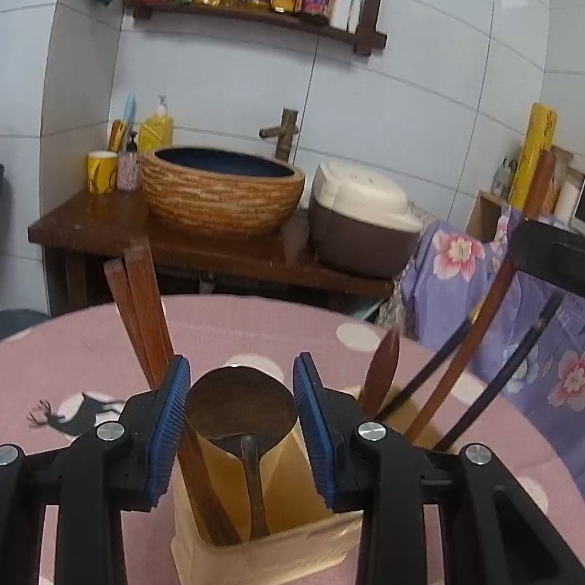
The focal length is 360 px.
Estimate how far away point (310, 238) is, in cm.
85.5
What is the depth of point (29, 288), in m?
0.817
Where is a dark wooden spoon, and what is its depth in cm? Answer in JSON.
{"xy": [241, 406], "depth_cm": 12.4}
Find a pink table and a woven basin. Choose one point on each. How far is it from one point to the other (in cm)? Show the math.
Pink table: pixel (5, 382), depth ≈ 31.8 cm
Woven basin: pixel (220, 187), depth ≈ 67.1 cm
Offset across the image ≈ 35.2 cm
Depth offset = 67.1 - 31.8 = 35.3 cm
Total distance = √(offset across the image² + depth offset²) = √(35.2² + 35.3²) = 49.9 cm
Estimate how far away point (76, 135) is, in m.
0.821
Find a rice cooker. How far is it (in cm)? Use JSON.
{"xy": [359, 217], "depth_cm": 63.5}
